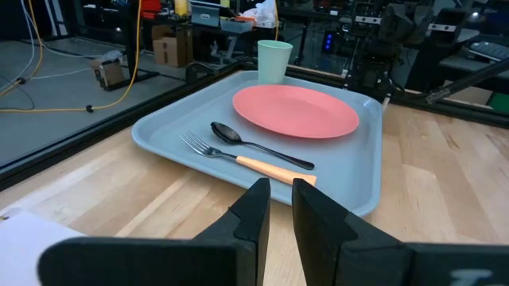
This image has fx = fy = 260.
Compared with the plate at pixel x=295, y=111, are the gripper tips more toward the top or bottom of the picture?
bottom
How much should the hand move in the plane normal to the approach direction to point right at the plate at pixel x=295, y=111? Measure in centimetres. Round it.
right by 7 centimeters; down by 6 centimeters
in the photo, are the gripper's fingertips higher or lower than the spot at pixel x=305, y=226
higher
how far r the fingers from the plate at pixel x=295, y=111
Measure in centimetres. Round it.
44 centimeters
